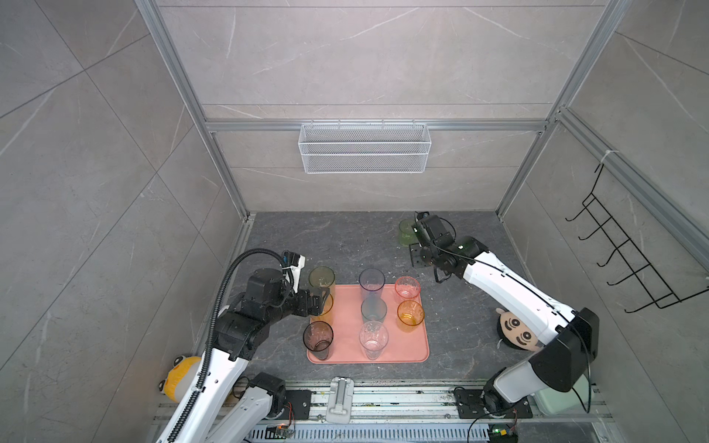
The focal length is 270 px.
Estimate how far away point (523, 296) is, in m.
0.473
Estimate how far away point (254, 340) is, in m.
0.471
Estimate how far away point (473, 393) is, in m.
0.763
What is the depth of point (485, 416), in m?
0.729
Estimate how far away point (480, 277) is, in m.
0.524
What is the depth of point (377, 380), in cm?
81.1
